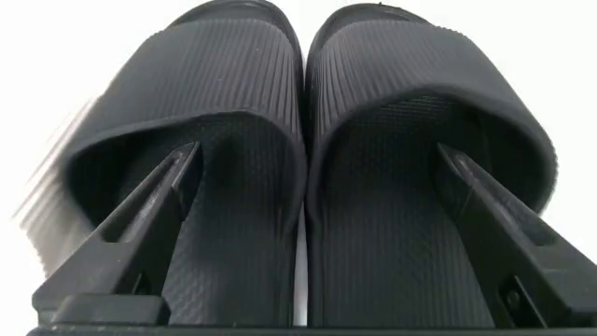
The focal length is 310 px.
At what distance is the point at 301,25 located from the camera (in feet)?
0.637

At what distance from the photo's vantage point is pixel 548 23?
222mm

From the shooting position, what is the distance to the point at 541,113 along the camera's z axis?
21.7 cm

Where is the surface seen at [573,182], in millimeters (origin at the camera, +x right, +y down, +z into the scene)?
(192, 11, 209)

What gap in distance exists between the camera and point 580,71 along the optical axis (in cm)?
21.5

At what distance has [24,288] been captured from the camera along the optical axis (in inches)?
6.07

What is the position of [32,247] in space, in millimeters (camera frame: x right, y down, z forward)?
(-147, 45, 167)

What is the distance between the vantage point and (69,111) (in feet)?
0.691

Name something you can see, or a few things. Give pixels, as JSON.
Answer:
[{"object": "black ribbed slippers", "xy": [374, 187]}]

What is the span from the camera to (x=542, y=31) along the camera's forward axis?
0.730 ft

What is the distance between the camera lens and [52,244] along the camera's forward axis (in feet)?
0.553
